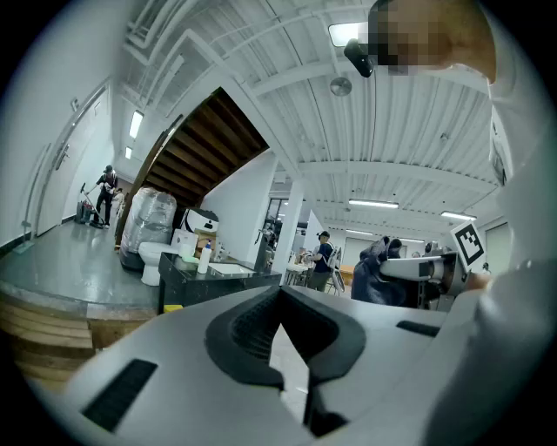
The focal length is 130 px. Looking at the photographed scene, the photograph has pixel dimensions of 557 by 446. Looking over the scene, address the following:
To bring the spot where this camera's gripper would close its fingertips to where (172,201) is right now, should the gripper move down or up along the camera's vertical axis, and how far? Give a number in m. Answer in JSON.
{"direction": "up", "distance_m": 0.340}

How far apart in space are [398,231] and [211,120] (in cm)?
651.0

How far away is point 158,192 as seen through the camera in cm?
132.7

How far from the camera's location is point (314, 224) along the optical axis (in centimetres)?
519.6

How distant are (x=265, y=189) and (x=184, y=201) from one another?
200.7cm

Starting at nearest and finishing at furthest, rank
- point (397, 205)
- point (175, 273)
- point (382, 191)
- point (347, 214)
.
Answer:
point (175, 273) < point (397, 205) < point (382, 191) < point (347, 214)

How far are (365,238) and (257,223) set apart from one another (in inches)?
199.67

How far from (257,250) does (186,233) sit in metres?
1.239

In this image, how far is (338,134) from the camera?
1676 millimetres

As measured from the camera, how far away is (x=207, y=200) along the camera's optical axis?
105.39 inches

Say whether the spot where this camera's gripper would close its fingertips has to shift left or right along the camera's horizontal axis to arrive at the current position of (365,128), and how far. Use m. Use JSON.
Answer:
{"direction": "right", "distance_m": 1.205}

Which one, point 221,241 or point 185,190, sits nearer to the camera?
point 221,241

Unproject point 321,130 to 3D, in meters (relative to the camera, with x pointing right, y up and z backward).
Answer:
(0.633, 1.371, -1.671)

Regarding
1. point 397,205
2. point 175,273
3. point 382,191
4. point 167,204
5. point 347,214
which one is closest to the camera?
point 175,273

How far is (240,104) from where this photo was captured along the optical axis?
4.214 ft

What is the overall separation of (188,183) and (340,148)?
295.2 centimetres

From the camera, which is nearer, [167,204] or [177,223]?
[167,204]

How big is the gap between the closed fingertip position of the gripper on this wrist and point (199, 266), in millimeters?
747

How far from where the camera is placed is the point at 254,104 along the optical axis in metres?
1.259

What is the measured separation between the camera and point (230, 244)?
2044mm

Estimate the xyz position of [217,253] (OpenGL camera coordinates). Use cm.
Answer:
(-57.9, -29.7, -114.9)

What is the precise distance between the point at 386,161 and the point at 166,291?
3.188 metres

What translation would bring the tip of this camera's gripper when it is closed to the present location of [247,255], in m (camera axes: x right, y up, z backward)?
(-0.469, -0.438, -1.762)

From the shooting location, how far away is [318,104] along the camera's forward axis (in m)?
1.289

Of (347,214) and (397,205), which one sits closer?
(397,205)

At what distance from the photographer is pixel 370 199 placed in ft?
10.319

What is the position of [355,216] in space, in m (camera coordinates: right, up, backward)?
(2.817, 0.215, -4.440)
